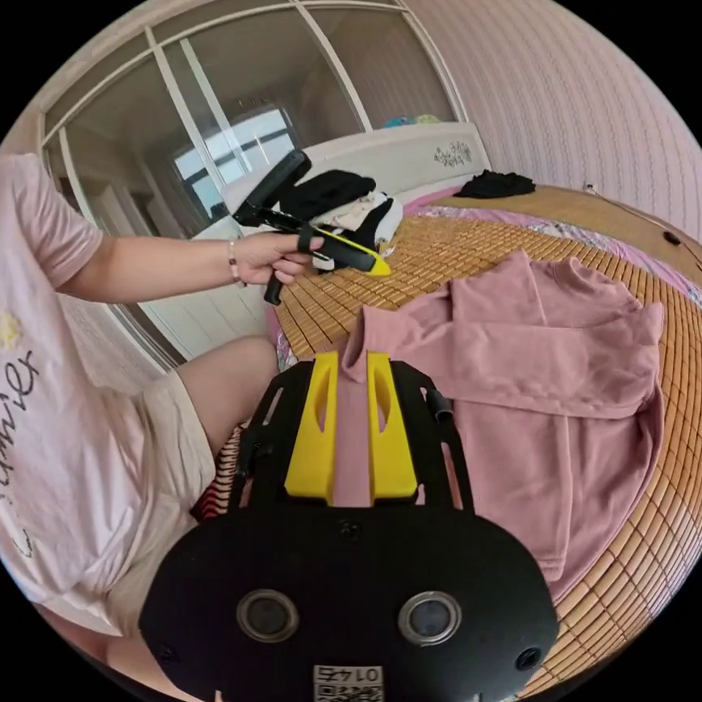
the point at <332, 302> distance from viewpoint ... 24.6 in
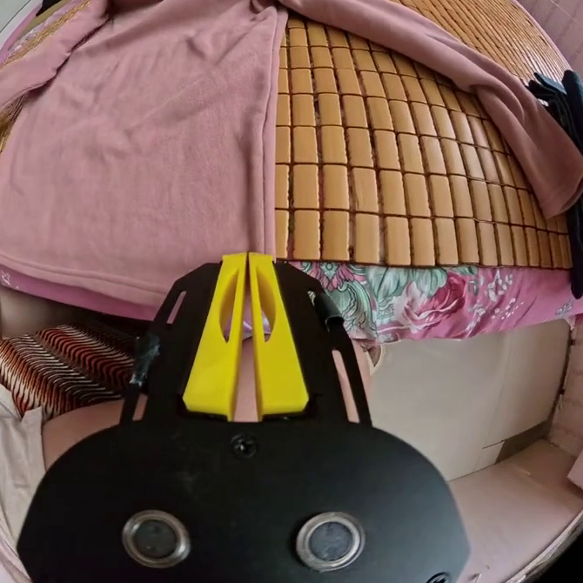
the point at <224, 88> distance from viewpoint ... 7.0 in
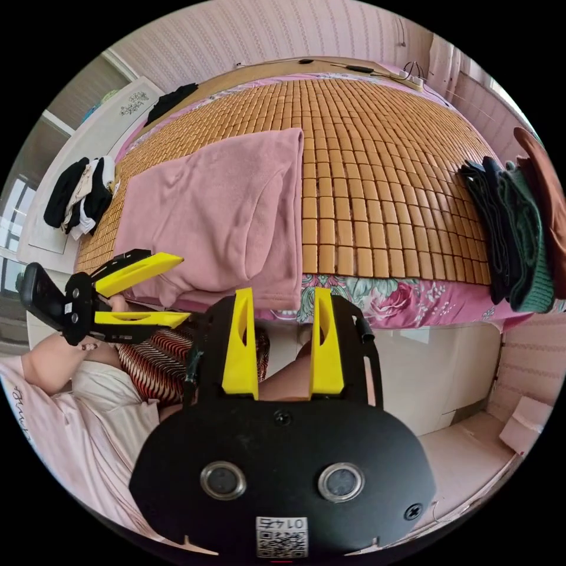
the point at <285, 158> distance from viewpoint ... 9.3 in
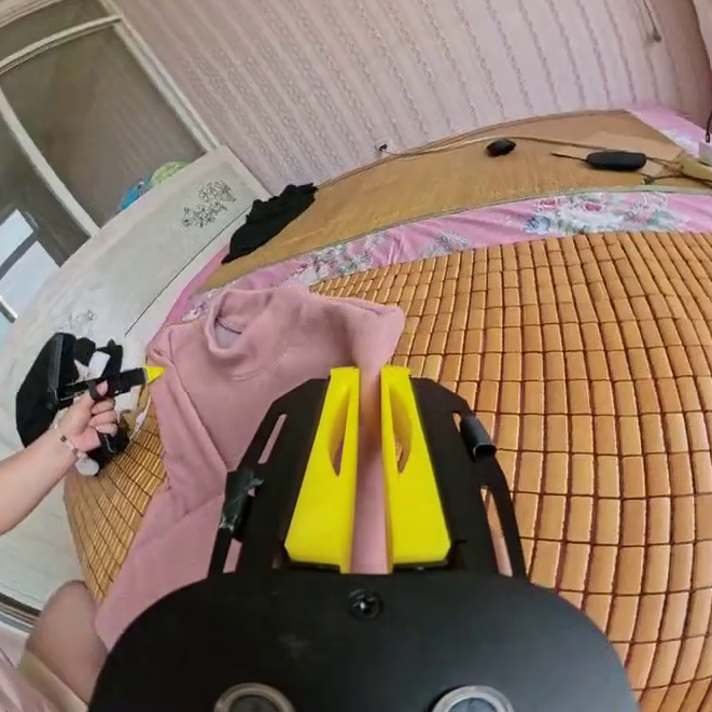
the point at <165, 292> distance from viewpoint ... 51.8 in
